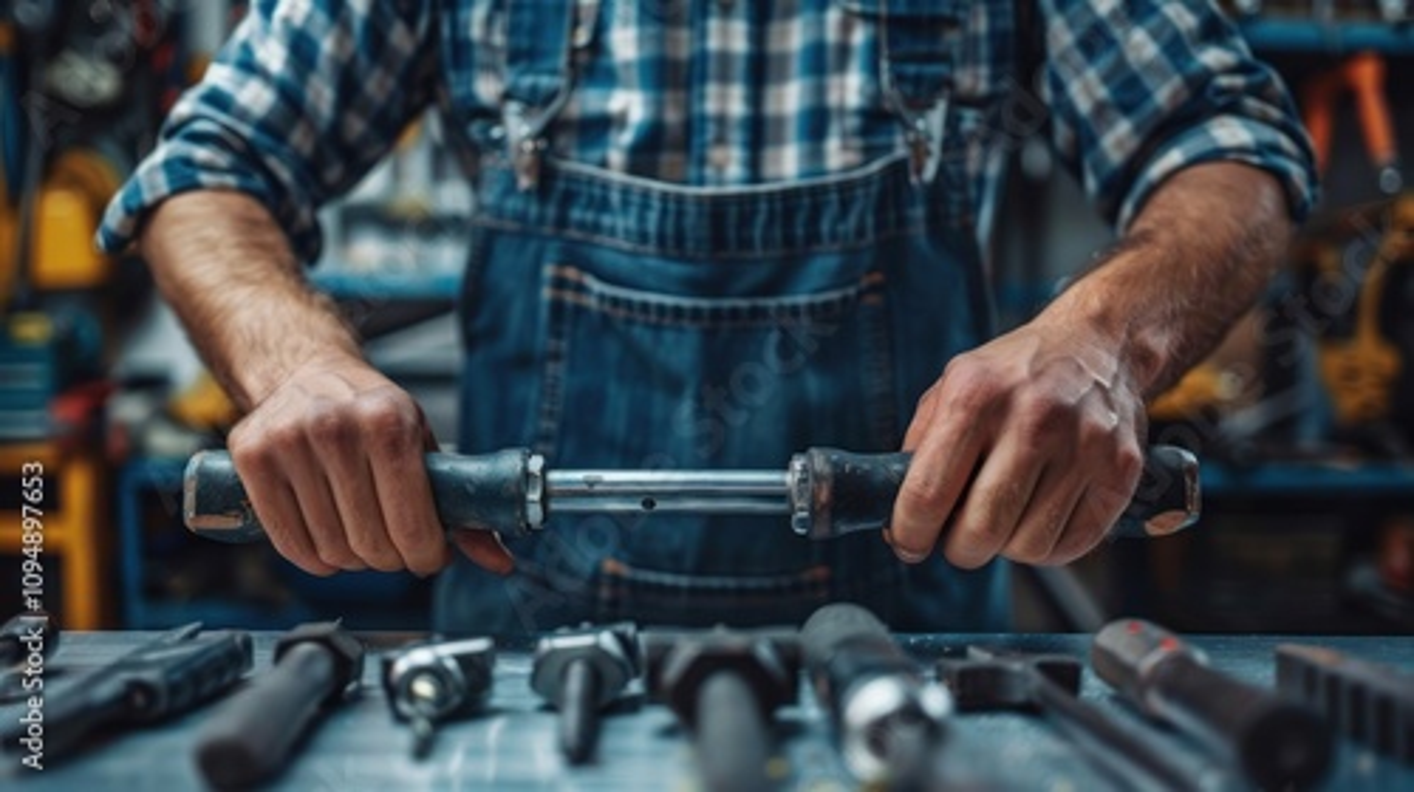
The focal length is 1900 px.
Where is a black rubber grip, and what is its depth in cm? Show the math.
Location: (883, 476)
Opposite edges: (810, 490), (1200, 499)
Size in pixels = √((1200 − 810)² + (499 − 490)²) = 390 px
Actual size ≈ 19.0 cm
Depth = focal length × actual size ÷ size in pixels = 1900 × 19.0 ÷ 390 = 92.6 cm
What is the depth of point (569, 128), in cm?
119.3
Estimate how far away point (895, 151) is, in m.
1.189
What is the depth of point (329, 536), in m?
0.978
